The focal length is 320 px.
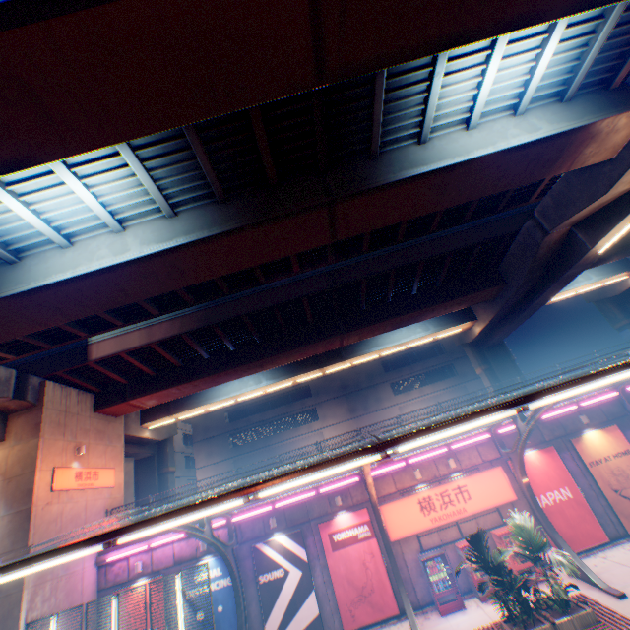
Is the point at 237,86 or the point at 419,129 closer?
the point at 237,86

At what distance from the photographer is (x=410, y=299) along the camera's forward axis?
2061cm

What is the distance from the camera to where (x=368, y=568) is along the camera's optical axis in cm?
1517

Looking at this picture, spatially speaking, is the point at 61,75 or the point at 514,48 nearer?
the point at 61,75

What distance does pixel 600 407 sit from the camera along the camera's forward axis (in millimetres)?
17312

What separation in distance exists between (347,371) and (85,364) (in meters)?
29.3

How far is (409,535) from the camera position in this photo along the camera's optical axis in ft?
51.5

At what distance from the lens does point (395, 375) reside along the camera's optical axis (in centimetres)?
3991

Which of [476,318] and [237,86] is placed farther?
[476,318]

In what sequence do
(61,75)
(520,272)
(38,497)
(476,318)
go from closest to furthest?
(61,75) < (38,497) < (520,272) < (476,318)

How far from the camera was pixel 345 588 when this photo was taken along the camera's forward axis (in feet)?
49.0

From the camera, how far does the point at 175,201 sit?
10.2m

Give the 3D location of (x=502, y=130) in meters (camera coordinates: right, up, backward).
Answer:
(6.35, 6.25, -10.66)

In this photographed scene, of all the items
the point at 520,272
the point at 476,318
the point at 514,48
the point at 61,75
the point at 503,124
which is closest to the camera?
the point at 61,75

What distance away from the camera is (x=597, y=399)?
1655cm

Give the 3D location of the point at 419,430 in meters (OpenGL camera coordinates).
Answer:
(1.75, -1.93, -5.27)

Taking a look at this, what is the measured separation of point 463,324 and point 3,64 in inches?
1061

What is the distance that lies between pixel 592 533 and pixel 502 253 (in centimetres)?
1524

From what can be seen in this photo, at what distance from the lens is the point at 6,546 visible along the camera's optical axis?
13508 mm

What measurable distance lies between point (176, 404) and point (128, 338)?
919 cm

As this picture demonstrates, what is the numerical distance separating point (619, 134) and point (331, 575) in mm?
21898

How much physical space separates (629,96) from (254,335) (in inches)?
750

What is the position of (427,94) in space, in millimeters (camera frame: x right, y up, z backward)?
(3396, 6630, -9492)
